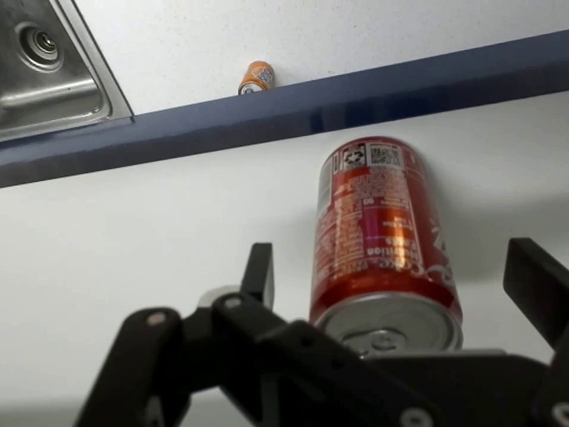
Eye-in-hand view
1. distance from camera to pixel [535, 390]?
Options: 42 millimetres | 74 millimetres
74 millimetres
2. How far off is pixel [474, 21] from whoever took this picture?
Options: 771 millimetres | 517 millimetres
771 millimetres
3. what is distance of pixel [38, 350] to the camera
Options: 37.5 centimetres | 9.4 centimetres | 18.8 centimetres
37.5 centimetres
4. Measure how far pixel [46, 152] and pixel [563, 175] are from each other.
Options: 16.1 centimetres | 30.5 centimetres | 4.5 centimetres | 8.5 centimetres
30.5 centimetres
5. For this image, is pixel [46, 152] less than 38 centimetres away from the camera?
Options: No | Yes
Yes
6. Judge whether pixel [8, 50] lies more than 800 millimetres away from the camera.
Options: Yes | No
Yes
